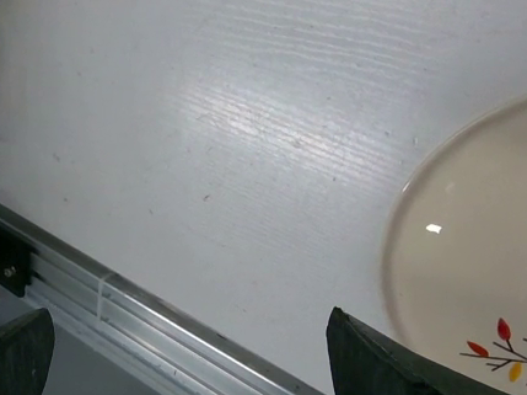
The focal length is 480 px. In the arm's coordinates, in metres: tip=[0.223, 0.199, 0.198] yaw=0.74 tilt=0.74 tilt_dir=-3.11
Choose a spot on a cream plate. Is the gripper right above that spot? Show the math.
Cream plate: at (485, 251)
Spot straight below the gripper: (376, 186)
Error right in the image ~ 0.065 m
Error up in the image ~ -0.027 m
Image right, in the arm's axes = (cos(yaw), sin(yaw)) = (cos(0.74), sin(0.74)) = (0.738, 0.674)
Image up, in the arm's axes = (-sin(yaw), cos(yaw)) = (-0.674, 0.738)
Move = error right * image right + error up * image up = 0.065 * (0.738, 0.674) + (-0.027) * (-0.674, 0.738) = (0.066, 0.024) m
New position = tip + move = (0.223, 0.199) + (0.066, 0.024) = (0.289, 0.223) m
Length of the move = sqrt(0.066**2 + 0.024**2) = 0.070 m
Lined up (within 0.02 m)? 0.070 >= 0.02, so no
